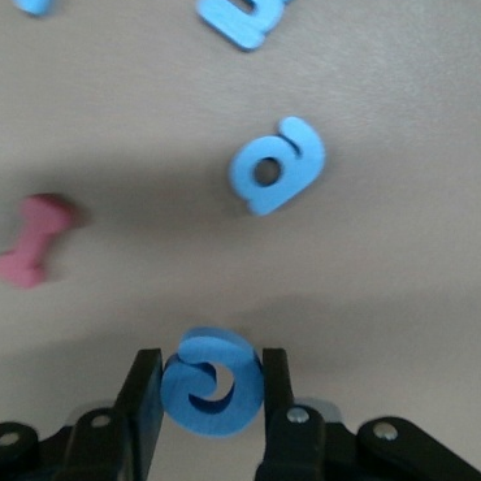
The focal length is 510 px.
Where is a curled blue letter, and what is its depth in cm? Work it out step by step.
Pixel: (211, 384)
Opposite edges: (202, 436), (225, 330)
Span in pixels = sqrt((225 - 202)^2 + (436 - 330)^2) = 108 px
True span ≈ 3.2 cm
Depth = focal length * true span / span in pixels = 510 * 3.2 / 108 = 15.1 cm
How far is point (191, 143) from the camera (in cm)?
17.8
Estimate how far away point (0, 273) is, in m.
0.178
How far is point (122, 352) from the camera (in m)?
0.187
